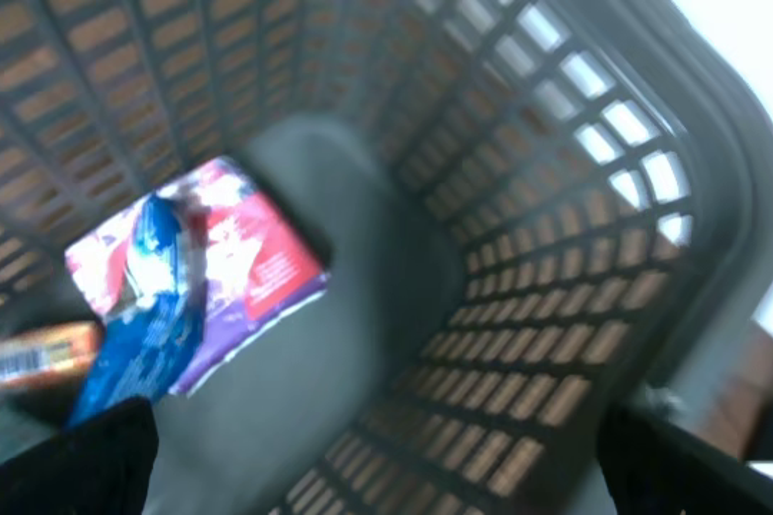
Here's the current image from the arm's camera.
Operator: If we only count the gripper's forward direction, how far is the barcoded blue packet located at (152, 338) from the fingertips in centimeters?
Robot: roughly 15.4 cm
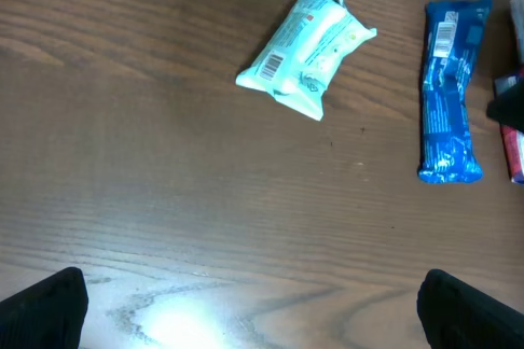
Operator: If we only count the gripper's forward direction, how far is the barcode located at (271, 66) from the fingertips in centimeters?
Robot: roughly 24.6 cm
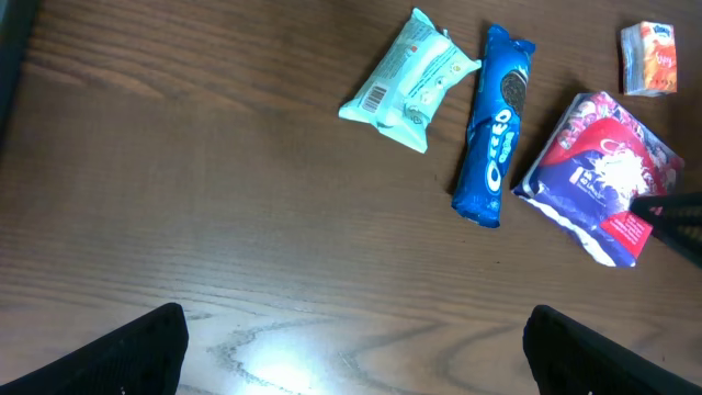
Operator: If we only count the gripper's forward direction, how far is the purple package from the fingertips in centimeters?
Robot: roughly 23.8 cm
